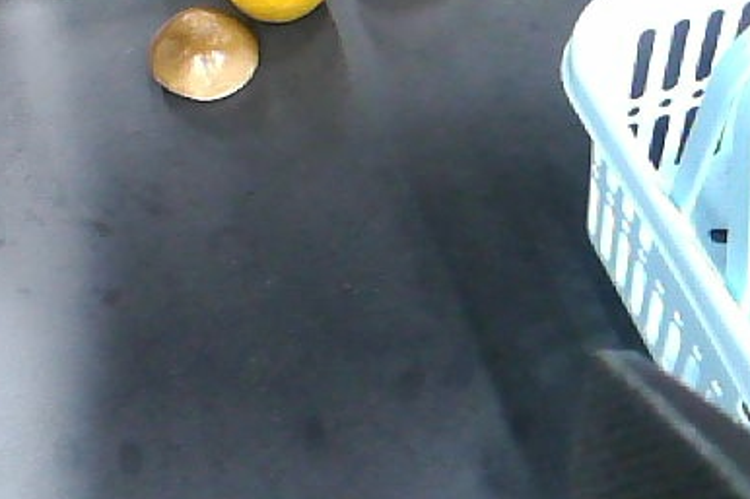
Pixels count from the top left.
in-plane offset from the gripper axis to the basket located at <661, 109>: right: 19 centimeters, then down: 7 centimeters
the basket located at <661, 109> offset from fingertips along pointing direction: 35 centimeters
